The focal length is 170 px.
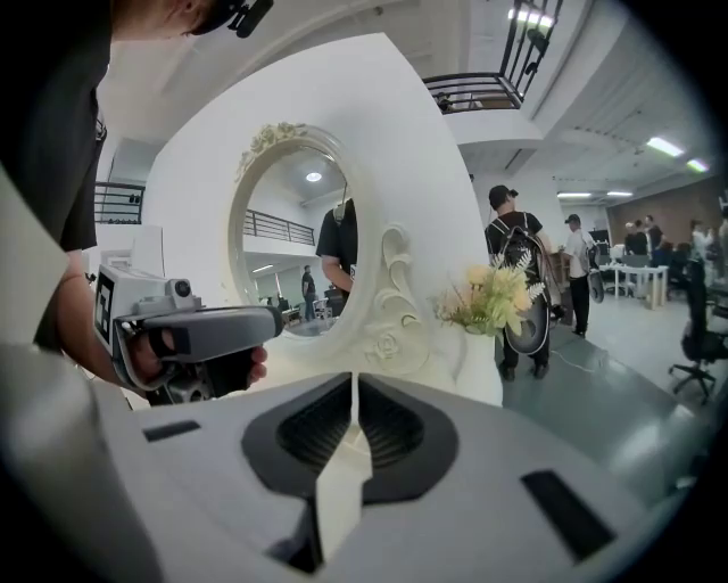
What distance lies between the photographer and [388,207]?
33.7 cm

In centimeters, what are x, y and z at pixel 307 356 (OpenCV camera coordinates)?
(-14.0, 17.7, 43.3)

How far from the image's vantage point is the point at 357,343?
0.39 meters

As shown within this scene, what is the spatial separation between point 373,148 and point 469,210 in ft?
0.84

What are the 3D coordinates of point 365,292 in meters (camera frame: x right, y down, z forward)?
(0.012, 0.002, 0.354)

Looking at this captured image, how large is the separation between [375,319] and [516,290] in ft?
0.86

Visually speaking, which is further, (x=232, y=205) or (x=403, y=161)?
(x=232, y=205)

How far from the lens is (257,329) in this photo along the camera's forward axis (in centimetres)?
10.6

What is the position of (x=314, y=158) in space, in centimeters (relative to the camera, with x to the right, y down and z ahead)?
(-12.5, -36.5, 39.8)

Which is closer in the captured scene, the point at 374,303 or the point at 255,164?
the point at 374,303

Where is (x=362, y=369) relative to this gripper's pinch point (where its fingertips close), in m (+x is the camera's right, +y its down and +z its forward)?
(0.013, 0.139, 0.291)

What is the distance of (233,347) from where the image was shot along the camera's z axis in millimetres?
97

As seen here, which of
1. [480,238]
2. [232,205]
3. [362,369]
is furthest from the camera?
[232,205]

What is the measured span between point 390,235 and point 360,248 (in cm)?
6.9

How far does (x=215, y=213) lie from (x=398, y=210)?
0.68 metres

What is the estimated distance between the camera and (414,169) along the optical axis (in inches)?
12.57

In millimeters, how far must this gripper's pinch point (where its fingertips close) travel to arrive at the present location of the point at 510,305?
256

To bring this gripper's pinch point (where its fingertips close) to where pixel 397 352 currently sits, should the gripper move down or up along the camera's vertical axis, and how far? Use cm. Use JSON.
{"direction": "down", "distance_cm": 7.5}

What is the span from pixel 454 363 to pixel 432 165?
0.44 m

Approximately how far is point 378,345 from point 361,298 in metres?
0.11

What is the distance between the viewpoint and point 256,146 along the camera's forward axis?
392 mm

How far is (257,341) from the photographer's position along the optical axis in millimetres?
106

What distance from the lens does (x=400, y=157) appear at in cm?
32.2

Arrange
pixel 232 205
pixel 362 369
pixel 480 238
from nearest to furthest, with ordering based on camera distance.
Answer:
pixel 480 238
pixel 362 369
pixel 232 205

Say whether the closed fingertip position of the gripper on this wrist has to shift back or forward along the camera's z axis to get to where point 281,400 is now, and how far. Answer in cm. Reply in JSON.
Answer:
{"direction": "back", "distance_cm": 3.9}

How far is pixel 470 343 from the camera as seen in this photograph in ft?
0.93
